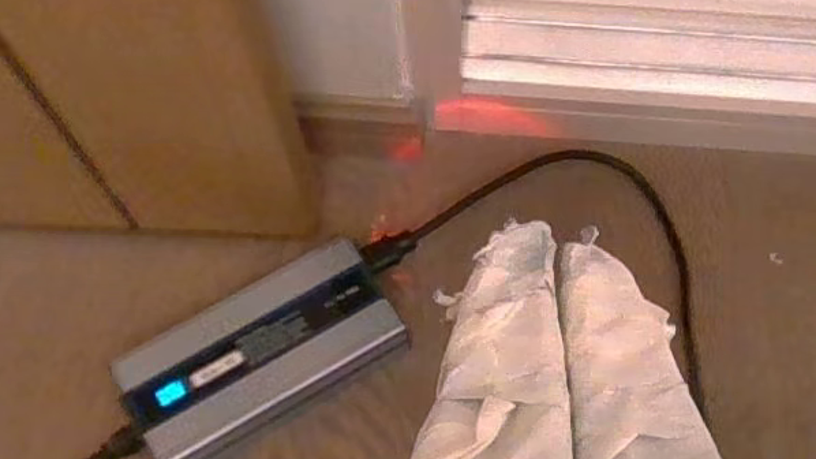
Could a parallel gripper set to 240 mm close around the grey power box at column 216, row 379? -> Yes.
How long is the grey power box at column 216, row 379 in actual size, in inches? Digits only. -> 8.4
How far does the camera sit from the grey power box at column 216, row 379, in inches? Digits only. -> 27.3
